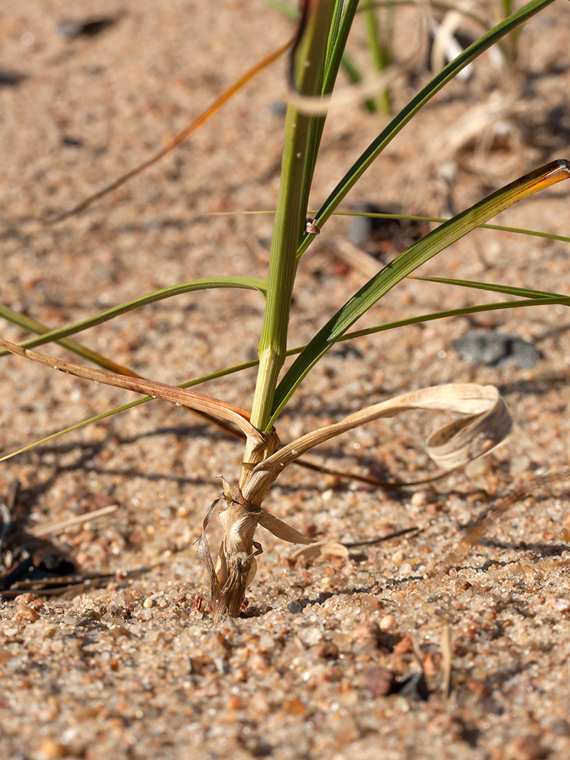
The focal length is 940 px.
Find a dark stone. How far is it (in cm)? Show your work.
Pixel: (496, 349)
Edges: (453, 343), (541, 356)
Size in the image = √((541 - 453)² + (356 - 343)²) = 89 px
True size ≈ 1.5 cm
Distance = focal length × true size / size in the image = 940 × 1.5 / 89 = 15.8 cm
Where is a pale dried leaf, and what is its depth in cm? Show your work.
Pixel: (441, 442)
Edges: (253, 468), (504, 408)
Size in the image = √((504 - 253)² + (468 - 408)²) = 258 px
True size ≈ 3.0 cm
Distance = focal length × true size / size in the image = 940 × 3.0 / 258 = 10.9 cm
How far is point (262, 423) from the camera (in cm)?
10.9
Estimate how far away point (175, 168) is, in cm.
21.1
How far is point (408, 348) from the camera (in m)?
0.168
